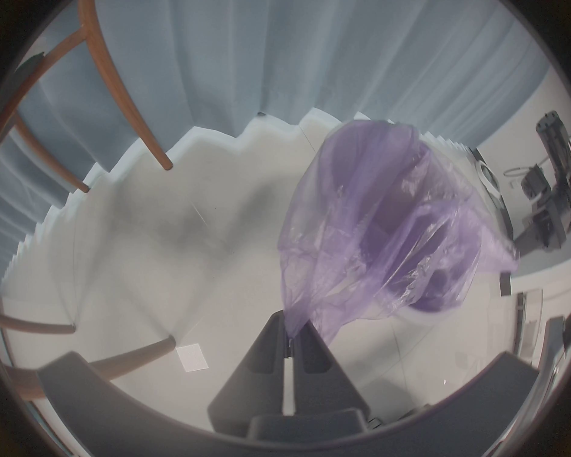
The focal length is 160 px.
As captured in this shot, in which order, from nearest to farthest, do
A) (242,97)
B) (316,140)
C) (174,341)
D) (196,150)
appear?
(174,341), (242,97), (196,150), (316,140)

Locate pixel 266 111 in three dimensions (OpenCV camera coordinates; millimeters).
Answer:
(-58, -350, 403)

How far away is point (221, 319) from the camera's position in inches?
10.46

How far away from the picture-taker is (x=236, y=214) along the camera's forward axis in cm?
33.8

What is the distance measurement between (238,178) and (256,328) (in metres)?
0.339

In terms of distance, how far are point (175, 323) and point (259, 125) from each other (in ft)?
1.864

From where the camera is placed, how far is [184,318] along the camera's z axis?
251mm

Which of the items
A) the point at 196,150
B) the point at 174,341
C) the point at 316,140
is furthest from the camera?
the point at 316,140

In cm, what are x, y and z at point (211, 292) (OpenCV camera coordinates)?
(-14.6, 12.7, 27.9)

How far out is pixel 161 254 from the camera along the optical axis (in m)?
0.281

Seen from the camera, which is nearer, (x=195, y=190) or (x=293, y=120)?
(x=195, y=190)

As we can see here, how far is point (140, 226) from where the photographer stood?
28.7 cm

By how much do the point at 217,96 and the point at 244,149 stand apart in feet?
0.510

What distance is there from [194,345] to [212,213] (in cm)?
28.0

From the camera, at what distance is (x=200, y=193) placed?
33.9 cm

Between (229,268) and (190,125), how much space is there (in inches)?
16.16

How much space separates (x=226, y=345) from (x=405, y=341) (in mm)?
449

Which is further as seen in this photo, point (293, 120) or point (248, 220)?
point (293, 120)

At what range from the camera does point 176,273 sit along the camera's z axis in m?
0.277

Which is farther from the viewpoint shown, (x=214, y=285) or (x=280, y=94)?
(x=280, y=94)

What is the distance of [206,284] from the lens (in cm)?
28.3

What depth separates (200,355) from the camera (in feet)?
0.762

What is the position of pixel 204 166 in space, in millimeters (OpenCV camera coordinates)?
(-210, -161, 363)
